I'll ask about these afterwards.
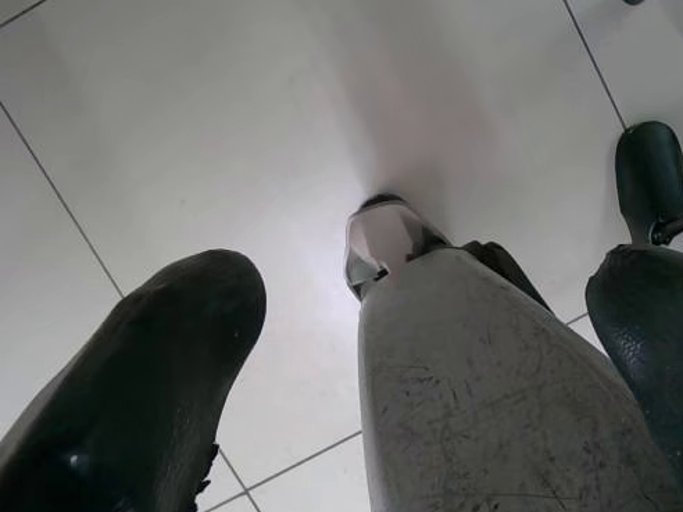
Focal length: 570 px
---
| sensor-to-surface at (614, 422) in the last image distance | 4.1 inches. |
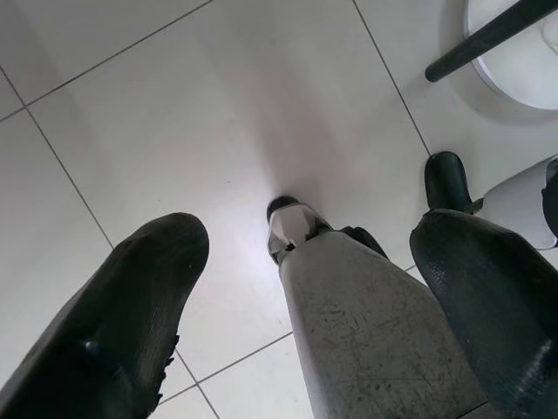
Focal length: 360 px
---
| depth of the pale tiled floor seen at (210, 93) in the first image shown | 23.8 inches. |
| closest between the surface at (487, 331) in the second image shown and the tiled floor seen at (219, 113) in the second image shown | The surface at (487, 331) in the second image shown. |
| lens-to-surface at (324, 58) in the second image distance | 23.8 inches. |
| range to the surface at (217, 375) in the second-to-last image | 3.4 inches. |
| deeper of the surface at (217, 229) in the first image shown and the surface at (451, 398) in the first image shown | The surface at (217, 229) in the first image shown. |
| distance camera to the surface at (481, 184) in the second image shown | 25.1 inches. |
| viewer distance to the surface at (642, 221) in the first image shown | 22.4 inches. |
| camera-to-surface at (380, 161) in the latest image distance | 24.7 inches. |
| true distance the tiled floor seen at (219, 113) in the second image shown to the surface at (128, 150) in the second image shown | 6.7 inches. |
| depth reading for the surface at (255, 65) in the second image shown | 23.7 inches. |
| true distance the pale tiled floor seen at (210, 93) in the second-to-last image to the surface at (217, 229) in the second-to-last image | 5.7 inches. |
